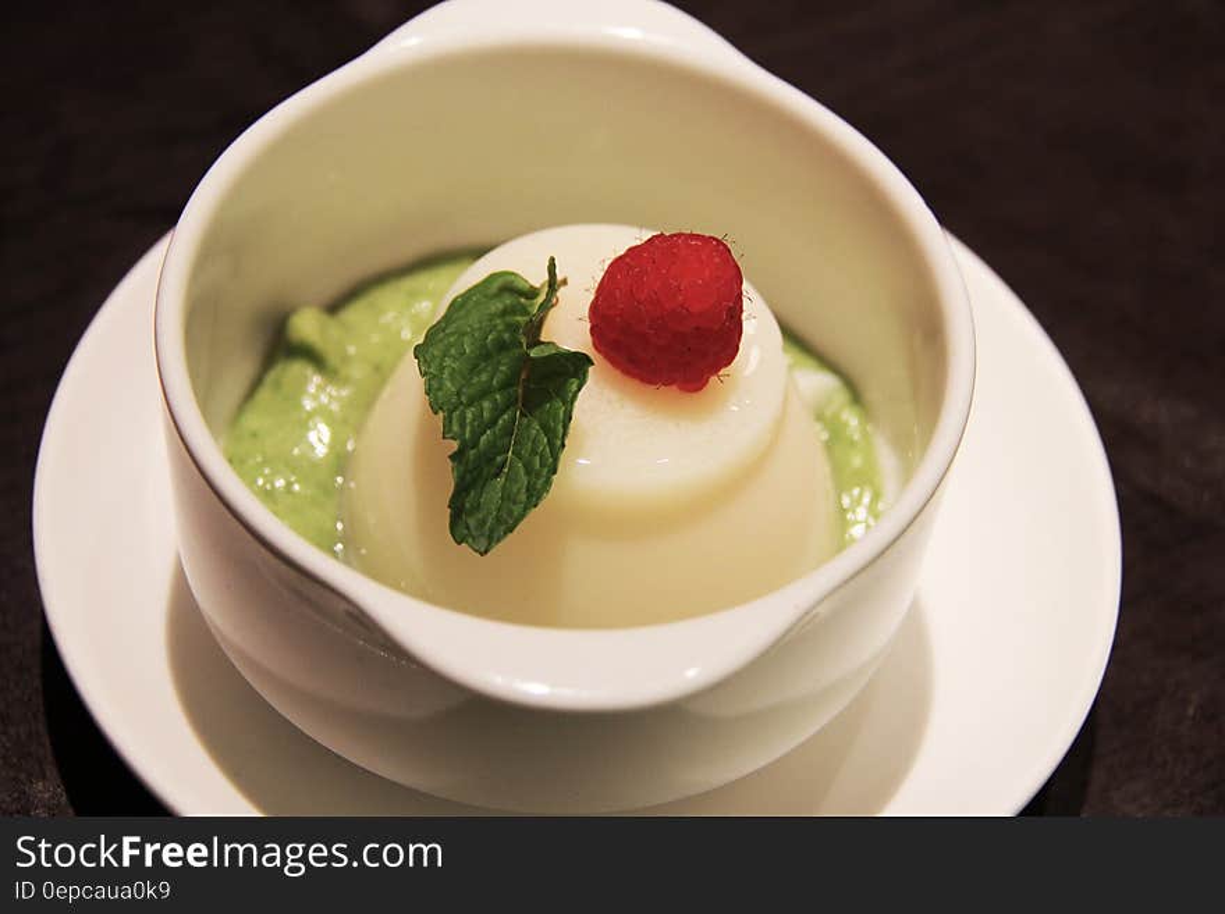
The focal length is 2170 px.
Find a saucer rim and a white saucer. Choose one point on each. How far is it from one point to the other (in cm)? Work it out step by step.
Saucer rim: pixel (174, 800), depth ~ 28.5 cm
White saucer: pixel (877, 757), depth ~ 30.8 cm
Difference in the image plane ~ 9.5 cm
Depth difference = 30.8 - 28.5 = 2.3 cm
Total distance = sqrt(difference in the image plane**2 + depth difference**2) = sqrt(9.5**2 + 2.3**2) = 9.8 cm
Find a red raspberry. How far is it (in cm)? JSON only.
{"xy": [670, 310], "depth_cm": 29.8}
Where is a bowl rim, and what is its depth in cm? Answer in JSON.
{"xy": [571, 650], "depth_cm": 25.4}
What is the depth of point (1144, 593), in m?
0.365
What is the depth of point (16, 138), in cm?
42.3
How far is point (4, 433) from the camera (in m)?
0.370
